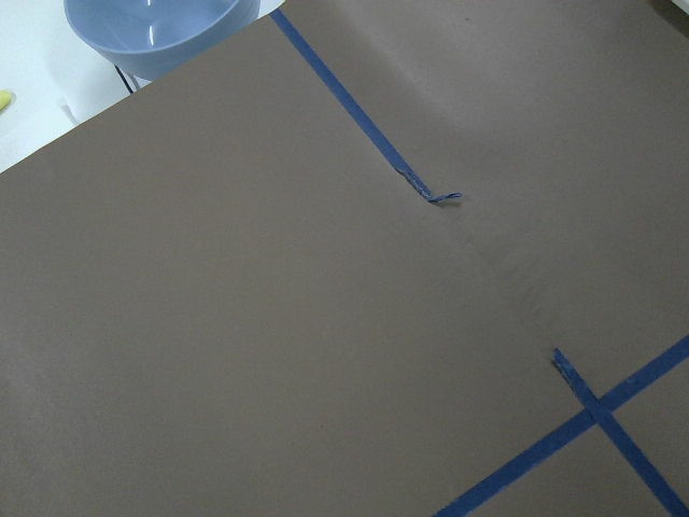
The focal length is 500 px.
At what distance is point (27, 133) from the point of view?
1.798 feet

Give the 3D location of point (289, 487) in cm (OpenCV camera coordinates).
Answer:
(-3.4, 13.8, 30.6)

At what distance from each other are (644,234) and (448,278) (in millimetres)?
130

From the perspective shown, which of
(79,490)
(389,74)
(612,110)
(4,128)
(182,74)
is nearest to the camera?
(79,490)

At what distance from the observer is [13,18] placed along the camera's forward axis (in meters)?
0.61

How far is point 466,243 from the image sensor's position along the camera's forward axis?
0.34m

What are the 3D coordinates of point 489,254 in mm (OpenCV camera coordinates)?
(97, -5, 337)

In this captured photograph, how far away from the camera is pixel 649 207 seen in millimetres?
332

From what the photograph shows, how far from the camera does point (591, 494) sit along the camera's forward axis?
0.28 metres

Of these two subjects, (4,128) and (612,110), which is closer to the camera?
(612,110)

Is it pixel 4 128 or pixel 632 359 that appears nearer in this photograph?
pixel 632 359

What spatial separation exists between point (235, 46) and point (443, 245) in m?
0.25

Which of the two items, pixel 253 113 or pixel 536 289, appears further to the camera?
pixel 253 113

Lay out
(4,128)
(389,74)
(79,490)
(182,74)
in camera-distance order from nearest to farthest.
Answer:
(79,490) → (389,74) → (182,74) → (4,128)

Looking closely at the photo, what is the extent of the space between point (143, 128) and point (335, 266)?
8.18 inches

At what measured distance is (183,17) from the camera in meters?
0.52

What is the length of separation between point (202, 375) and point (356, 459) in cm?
11.6

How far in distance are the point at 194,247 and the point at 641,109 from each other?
0.34 metres

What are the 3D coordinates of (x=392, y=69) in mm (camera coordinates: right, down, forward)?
(38, -153, 400)

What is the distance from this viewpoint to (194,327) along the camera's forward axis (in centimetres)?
35.0

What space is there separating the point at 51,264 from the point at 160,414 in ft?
0.50

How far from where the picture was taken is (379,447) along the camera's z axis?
306 mm

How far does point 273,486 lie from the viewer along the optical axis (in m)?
0.31
